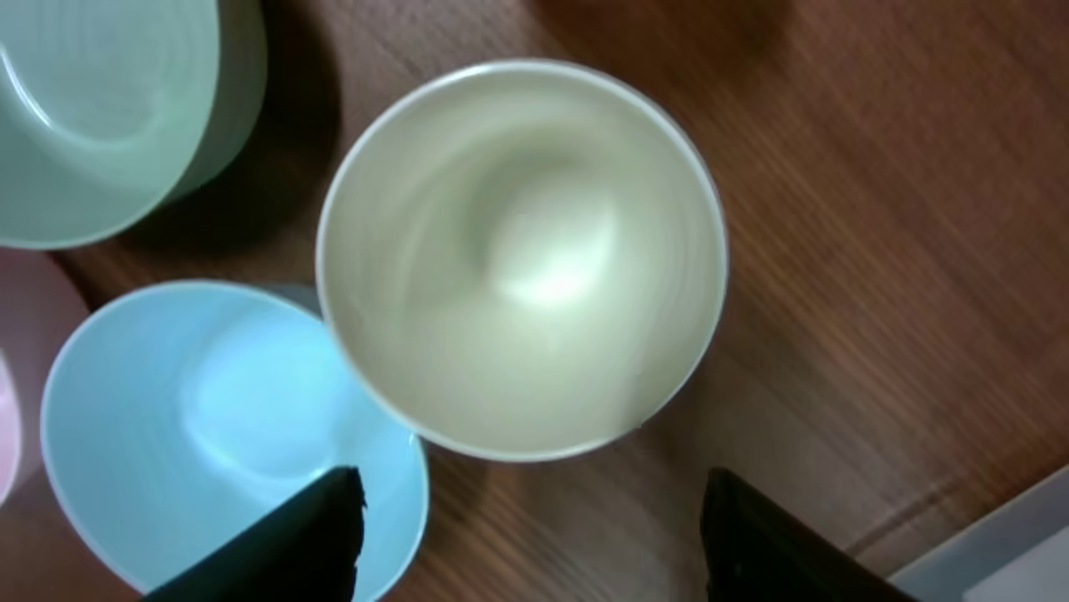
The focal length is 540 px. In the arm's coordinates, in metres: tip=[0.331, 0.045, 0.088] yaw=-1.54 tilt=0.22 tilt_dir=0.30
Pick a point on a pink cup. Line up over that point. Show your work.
Pink cup: pixel (42, 306)
Where the gripper would land: (537, 433)
Error right in the image ≈ -0.191 m
Error up in the image ≈ 0.002 m
Image right, in the arm's axes = (cos(yaw), sin(yaw)) = (cos(-1.54), sin(-1.54)) = (0.031, -1.000)
Image up, in the arm's axes = (-sin(yaw), cos(yaw)) = (1.000, 0.031)
Move = error right × image right + error up × image up = -0.191 × (0.031, -1.000) + 0.002 × (1.000, 0.031) = (-0.004, 0.191) m
New position = tip + move = (0.331, 0.045) + (-0.004, 0.191) = (0.327, 0.236) m
Distance to move = √((-0.004)² + 0.191²) = 0.191 m
Already lined up (within 0.02 m)? 0.191 ≥ 0.02, so no
